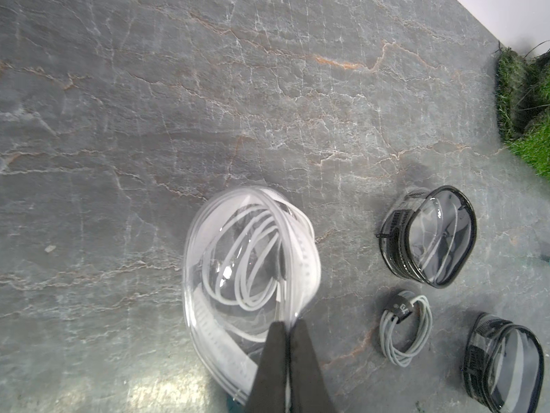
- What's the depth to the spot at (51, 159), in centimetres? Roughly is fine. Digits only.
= 14
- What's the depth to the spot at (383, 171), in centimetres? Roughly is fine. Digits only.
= 25
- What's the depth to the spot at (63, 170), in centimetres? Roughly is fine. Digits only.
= 14
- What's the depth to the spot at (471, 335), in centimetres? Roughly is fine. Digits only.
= 30
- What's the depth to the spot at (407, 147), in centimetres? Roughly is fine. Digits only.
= 27
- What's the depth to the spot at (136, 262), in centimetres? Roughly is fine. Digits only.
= 16
